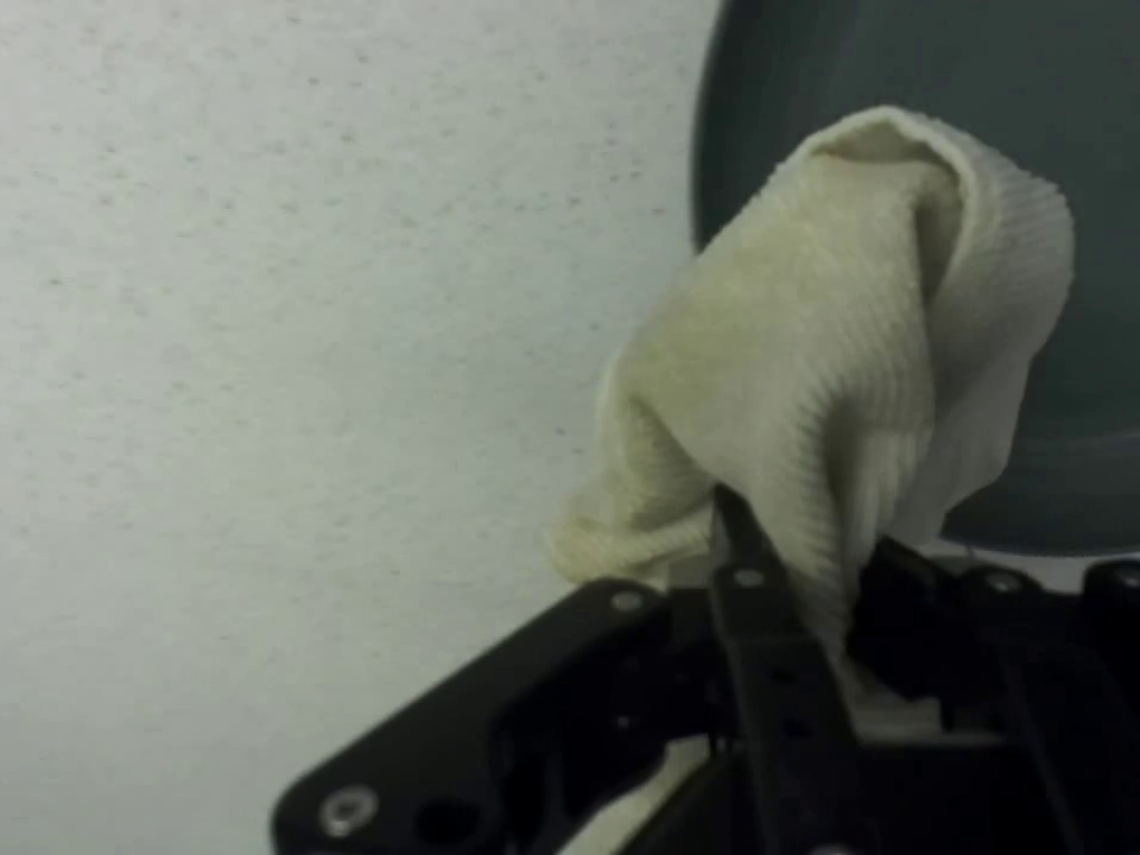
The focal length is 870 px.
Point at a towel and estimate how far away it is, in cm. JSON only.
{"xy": [812, 387], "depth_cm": 15.2}
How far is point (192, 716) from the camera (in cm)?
38.9
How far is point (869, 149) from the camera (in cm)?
16.4
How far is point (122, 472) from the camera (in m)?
0.334
